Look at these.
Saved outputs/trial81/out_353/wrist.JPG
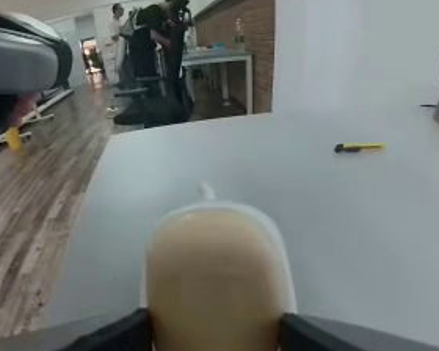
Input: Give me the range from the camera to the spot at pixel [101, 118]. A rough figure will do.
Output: Roughly 294 centimetres.
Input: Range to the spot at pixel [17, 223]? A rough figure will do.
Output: Approximately 117 centimetres.
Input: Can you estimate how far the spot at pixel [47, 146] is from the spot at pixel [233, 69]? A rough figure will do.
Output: Best guess: 228 centimetres.
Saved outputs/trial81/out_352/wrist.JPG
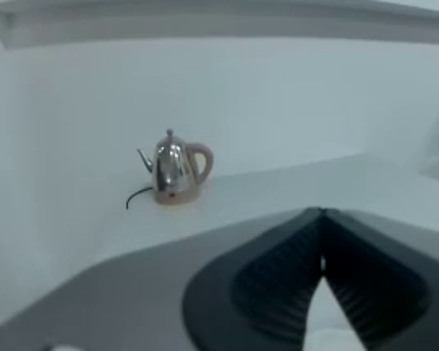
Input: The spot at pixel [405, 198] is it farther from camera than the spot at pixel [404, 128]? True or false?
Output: false
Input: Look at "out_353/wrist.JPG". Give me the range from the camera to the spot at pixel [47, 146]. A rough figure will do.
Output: I'd estimate 224 centimetres.
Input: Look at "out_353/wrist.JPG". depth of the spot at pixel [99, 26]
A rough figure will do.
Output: Close to 399 centimetres.
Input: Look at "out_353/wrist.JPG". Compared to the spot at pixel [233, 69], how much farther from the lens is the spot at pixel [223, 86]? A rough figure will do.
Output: That's about 58 centimetres.
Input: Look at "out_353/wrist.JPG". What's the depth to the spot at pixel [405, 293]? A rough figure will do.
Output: Estimated at 14 centimetres.
